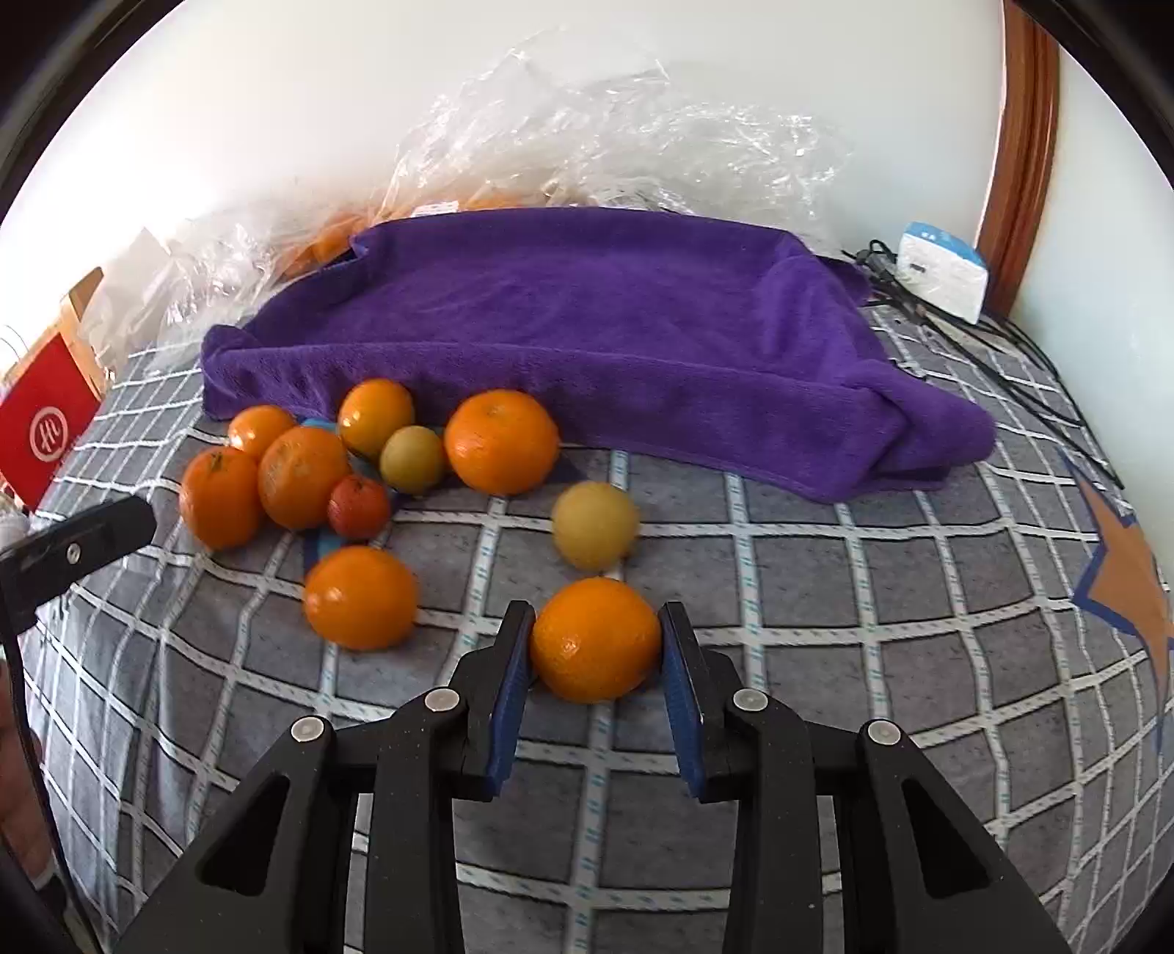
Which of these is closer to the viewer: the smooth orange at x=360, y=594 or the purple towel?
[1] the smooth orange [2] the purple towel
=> [1]
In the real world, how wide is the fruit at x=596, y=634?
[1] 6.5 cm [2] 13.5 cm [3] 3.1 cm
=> [3]
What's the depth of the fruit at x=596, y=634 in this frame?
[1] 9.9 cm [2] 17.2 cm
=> [1]
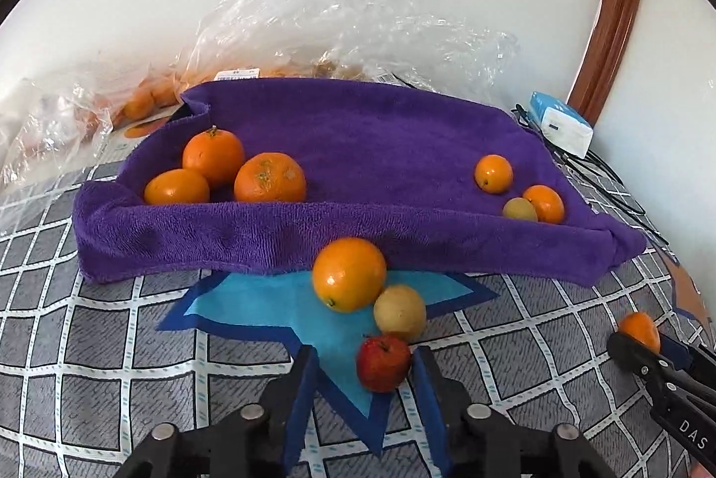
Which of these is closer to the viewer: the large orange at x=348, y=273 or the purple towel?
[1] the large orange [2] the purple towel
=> [1]
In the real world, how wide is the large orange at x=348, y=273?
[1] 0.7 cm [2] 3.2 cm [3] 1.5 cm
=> [2]
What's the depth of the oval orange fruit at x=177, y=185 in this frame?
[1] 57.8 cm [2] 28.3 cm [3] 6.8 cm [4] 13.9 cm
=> [4]
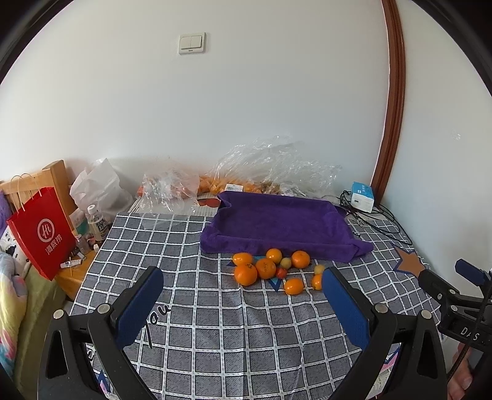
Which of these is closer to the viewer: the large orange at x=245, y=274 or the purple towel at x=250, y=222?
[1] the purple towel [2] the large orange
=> [2]
